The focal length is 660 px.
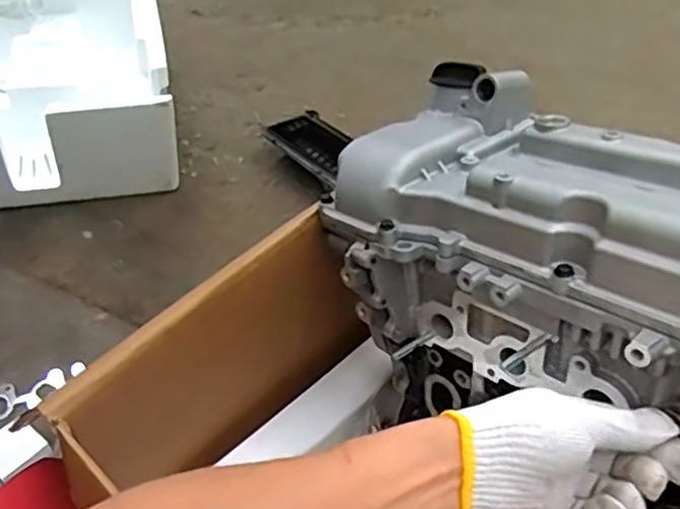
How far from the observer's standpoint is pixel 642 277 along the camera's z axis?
18.35 inches

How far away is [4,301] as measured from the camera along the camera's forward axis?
1.088m

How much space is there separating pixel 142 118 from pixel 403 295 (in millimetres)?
794

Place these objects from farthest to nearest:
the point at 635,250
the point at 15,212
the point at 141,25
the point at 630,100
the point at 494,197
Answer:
the point at 630,100 > the point at 141,25 > the point at 15,212 > the point at 494,197 > the point at 635,250

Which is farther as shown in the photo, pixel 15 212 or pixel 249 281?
pixel 15 212

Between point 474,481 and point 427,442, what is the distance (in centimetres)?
3.6

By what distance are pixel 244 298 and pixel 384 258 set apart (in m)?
0.132

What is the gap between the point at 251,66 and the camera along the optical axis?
1.754 metres

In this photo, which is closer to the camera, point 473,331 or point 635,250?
point 635,250

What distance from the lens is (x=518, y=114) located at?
0.645 m

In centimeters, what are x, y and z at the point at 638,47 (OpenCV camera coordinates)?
(76.6, -53.4, 192.2)

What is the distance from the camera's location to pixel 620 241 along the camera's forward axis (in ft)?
1.562

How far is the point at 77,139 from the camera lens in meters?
1.201

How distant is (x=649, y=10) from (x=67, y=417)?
213.0 centimetres

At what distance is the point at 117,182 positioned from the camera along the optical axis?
1290 mm

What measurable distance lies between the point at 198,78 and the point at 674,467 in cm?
148.4

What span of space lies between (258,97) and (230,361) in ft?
3.826

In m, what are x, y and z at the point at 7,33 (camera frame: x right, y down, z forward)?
(-0.817, -0.544, 1.572)

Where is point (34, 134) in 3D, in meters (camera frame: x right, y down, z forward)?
(-0.635, -0.251, 1.317)

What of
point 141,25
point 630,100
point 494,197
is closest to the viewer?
point 494,197

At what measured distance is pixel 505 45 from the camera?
1869 mm

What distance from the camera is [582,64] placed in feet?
5.972

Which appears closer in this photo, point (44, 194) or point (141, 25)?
point (44, 194)
